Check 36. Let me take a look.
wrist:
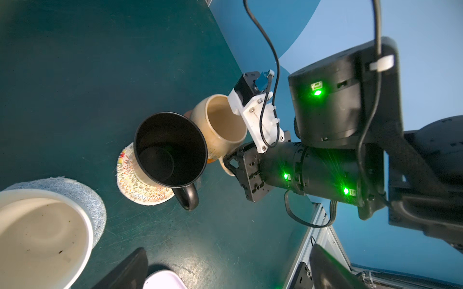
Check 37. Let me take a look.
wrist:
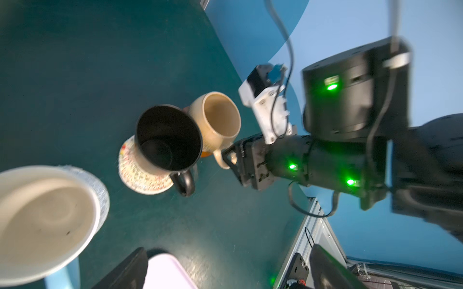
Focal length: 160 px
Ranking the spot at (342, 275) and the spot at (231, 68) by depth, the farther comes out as the spot at (231, 68).
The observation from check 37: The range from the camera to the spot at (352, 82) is 11.6 centimeters.
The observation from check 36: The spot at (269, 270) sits 37.8 centimeters from the camera.
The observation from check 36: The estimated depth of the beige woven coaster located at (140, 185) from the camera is 25.4 centimeters.
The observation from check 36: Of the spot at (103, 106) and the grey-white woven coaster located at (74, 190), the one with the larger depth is the spot at (103, 106).
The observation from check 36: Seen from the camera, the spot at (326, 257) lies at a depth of 7.7 centimeters.
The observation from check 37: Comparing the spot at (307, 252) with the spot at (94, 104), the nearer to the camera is the spot at (94, 104).
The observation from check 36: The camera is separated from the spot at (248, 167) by 20.1 centimeters.
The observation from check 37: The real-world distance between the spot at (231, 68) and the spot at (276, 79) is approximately 30.5 centimeters.
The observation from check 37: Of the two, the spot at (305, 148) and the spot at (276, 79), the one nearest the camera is the spot at (305, 148).
